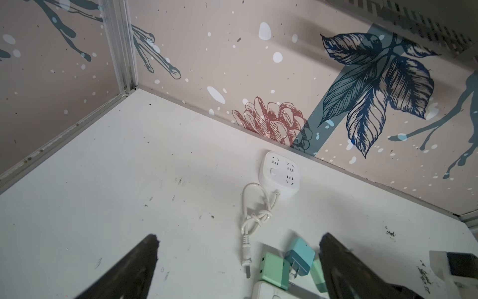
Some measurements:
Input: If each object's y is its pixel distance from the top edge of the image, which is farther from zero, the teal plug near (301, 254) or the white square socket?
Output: the teal plug
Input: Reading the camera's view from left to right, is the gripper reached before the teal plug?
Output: yes
